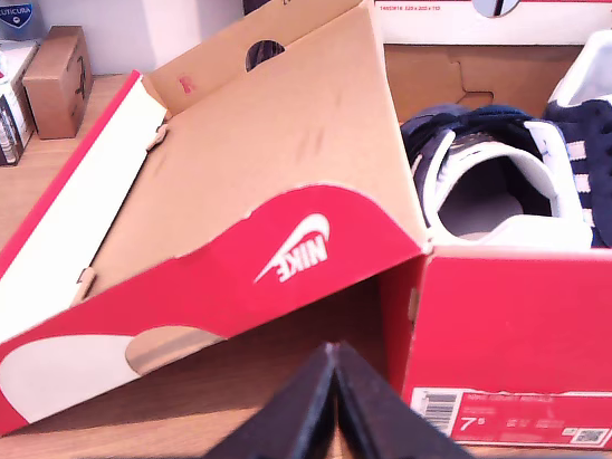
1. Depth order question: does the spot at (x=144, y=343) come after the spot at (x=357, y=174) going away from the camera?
No.
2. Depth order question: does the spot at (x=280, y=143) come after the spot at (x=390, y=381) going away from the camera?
Yes.
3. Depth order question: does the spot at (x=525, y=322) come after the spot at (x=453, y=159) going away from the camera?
No.
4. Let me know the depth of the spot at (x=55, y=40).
Around 0.511 m.
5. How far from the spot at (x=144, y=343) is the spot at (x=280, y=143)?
Around 0.147 m.
